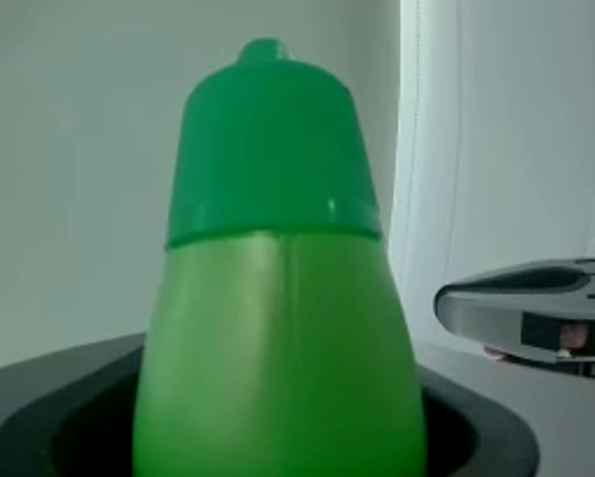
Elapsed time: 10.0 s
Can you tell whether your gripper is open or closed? No, I can't tell from this view whether my gripper is open or closed.
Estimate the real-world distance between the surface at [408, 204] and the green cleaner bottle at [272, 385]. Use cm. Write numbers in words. thirty-nine centimetres
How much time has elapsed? 10.0 seconds have elapsed.
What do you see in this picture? A green bottle with a darker green cap stands close to the camera in front of a dark, rounded object, with pale surfaces behind and a grey and black device on the right.
